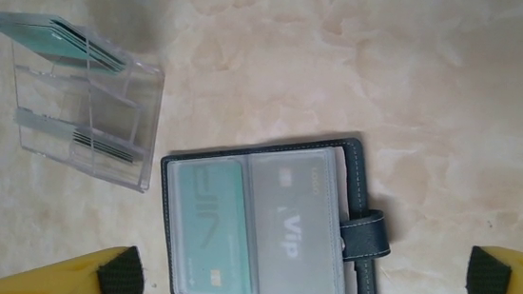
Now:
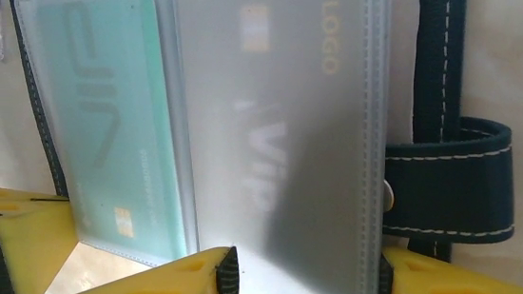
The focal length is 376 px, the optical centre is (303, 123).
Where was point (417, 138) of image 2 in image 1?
[351, 218]
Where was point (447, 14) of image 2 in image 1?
[357, 170]
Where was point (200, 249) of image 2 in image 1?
[259, 286]
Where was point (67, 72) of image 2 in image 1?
[192, 197]
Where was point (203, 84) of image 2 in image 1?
[263, 200]
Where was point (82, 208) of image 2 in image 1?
[189, 274]
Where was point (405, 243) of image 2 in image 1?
[352, 264]
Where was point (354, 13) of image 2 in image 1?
[324, 169]
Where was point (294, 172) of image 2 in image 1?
[304, 237]
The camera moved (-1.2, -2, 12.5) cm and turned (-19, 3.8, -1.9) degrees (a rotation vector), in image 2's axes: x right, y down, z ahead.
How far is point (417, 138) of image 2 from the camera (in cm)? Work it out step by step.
Match in image 1: (351, 218)
Lens distortion: small
Corrected for the turn = (351, 218) rotated by (19, -3.8, 1.9) degrees = (324, 92)
Parallax in x = 324 - 417 = -93 px
Pixels from centre = 324 - 303 = 21 px
Depth = (focal length · move right - pixels from centre · move ahead) / parallax = (376 · (-1.2) - 21 · 12.5) / (-93) = (-451.2 - 262.5) / (-93) = -713.7 / (-93) = 7.7 cm
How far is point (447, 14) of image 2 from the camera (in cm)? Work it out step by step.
Match in image 1: (357, 170)
Lens distortion: small
Corrected for the turn = (357, 170) rotated by (19, -3.8, 1.9) degrees = (333, 45)
Parallax in x = 333 - 447 = -114 px
Pixels from centre = 333 - 303 = 30 px
Depth = (focal length · move right - pixels from centre · move ahead) / parallax = (376 · (-1.2) - 30 · 12.5) / (-114) = (-451.2 - 375) / (-114) = -826.2 / (-114) = 7.2 cm
